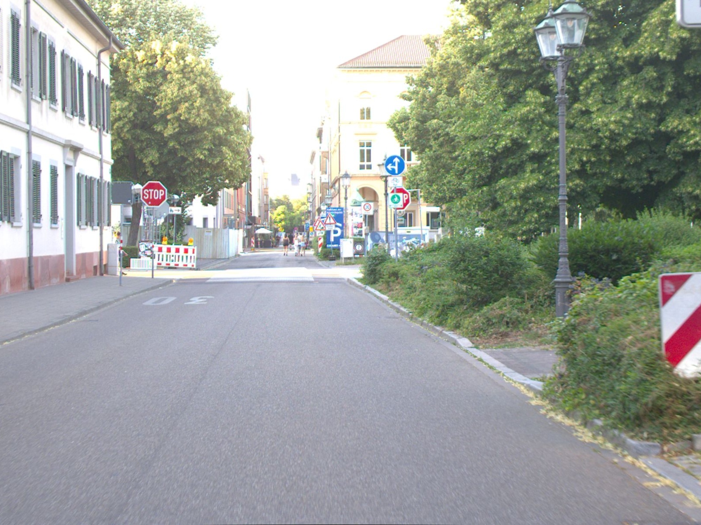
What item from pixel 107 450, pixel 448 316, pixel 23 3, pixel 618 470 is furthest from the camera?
pixel 23 3

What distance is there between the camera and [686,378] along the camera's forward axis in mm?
10782

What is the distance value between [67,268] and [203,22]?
34.1 m

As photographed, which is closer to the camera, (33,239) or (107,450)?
(107,450)

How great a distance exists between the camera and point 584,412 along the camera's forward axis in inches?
492

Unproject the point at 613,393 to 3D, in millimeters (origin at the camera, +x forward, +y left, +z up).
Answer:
(11340, -1980, -977)

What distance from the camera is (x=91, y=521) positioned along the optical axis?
26.5 ft

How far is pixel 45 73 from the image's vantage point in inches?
1495

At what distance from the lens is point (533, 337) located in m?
20.2

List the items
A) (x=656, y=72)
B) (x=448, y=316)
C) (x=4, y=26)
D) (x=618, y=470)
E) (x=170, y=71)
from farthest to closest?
(x=170, y=71)
(x=656, y=72)
(x=4, y=26)
(x=448, y=316)
(x=618, y=470)

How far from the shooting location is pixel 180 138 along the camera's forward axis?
2752 inches

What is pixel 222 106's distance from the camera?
69.0m

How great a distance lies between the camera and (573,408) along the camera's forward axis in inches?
504

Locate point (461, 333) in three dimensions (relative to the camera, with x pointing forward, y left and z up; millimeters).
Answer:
(22133, -1626, -1032)

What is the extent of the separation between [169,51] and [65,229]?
29290 millimetres

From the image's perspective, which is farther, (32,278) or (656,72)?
(656,72)

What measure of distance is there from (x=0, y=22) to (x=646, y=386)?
25162 millimetres

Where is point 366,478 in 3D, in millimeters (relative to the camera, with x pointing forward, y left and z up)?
(9580, -103, -1368)

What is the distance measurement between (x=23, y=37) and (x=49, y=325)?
12.3 meters

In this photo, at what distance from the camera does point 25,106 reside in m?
35.7

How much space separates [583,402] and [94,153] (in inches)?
1397

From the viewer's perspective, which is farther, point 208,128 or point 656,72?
point 208,128

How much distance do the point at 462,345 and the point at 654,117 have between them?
72.2 ft
